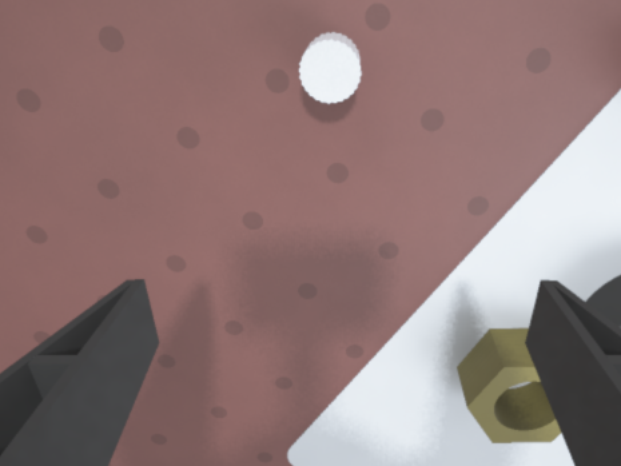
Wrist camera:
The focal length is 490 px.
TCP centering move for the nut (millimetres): right by 68; down by 85
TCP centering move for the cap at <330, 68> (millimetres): left by 3; up by 44
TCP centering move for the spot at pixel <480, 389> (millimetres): right by 48; down by 66
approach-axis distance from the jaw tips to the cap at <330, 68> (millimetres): 45
